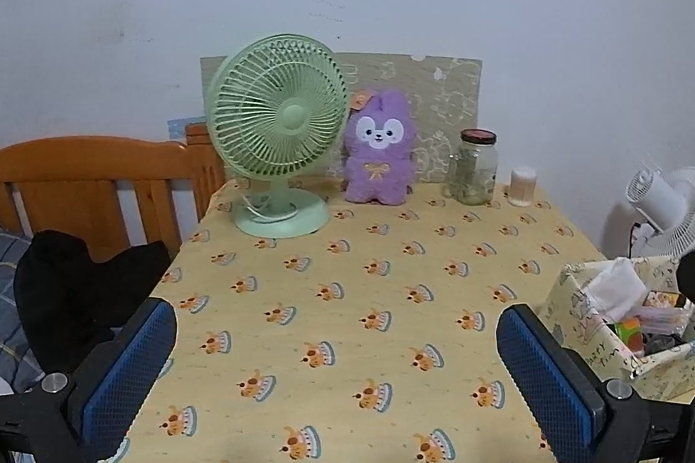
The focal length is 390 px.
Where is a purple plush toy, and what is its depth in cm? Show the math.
Pixel: (380, 133)
Edge pixels: (380, 92), (380, 202)
Size in pixels = 202 - 92 = 110 px
True size ~ 22.1 cm
Depth = focal length * true size / size in pixels = 390 * 22.1 / 110 = 78.4 cm
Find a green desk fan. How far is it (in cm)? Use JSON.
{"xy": [275, 101], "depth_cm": 51.3}
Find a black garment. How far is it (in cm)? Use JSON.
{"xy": [70, 297], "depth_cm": 69.7}
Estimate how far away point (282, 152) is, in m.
0.547
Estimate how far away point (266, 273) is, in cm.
54.2
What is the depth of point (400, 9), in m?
0.715
